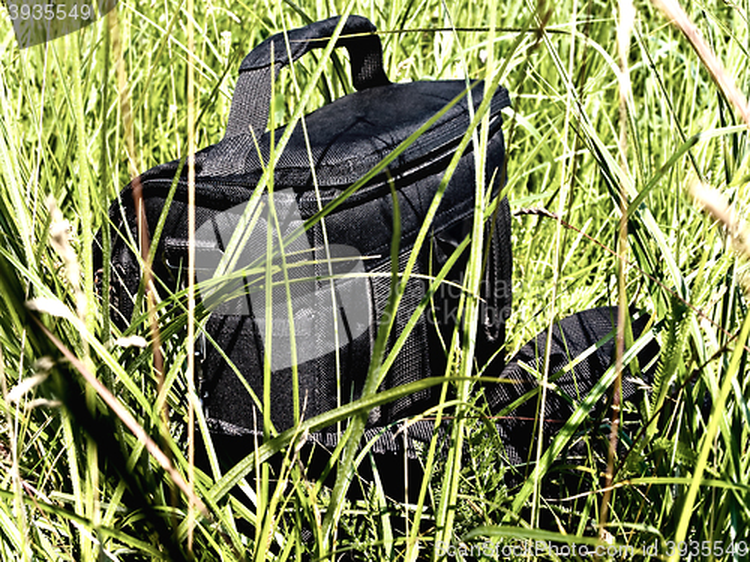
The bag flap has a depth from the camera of 0.595 m.
